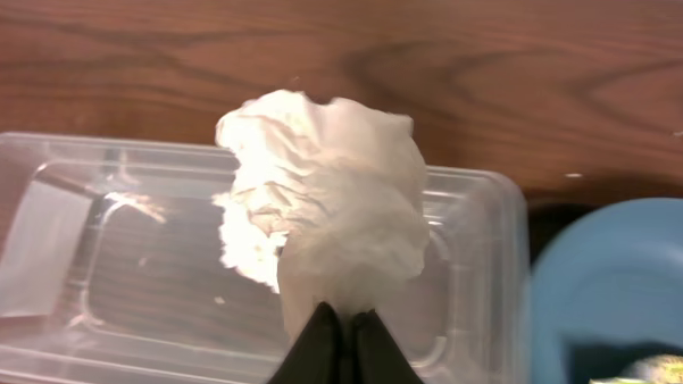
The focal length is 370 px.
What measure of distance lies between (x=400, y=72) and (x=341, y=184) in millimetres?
273

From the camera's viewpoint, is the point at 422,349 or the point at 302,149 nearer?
the point at 302,149

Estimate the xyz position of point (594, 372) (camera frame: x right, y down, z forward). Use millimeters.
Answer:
(176, 125, 255)

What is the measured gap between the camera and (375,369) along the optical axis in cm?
6.0

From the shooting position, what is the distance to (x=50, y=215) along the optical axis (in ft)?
0.86

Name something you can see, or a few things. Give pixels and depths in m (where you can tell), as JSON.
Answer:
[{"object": "clear tub", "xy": [43, 247]}, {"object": "crumpled white tissue", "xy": [322, 190], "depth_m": 0.088}]

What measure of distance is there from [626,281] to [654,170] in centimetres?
9.5

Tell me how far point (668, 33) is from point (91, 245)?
53.1 centimetres

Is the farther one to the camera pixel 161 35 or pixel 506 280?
pixel 161 35

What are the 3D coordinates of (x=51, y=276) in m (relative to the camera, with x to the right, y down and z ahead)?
(-0.214, 0.062, 0.270)

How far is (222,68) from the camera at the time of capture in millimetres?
349

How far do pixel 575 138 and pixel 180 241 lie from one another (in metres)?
0.34

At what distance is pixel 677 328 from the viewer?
0.844 feet

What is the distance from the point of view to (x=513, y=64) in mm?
327

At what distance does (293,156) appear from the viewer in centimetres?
9.1

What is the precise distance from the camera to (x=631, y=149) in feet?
0.98

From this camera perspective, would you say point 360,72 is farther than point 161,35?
No

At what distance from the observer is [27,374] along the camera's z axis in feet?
0.79
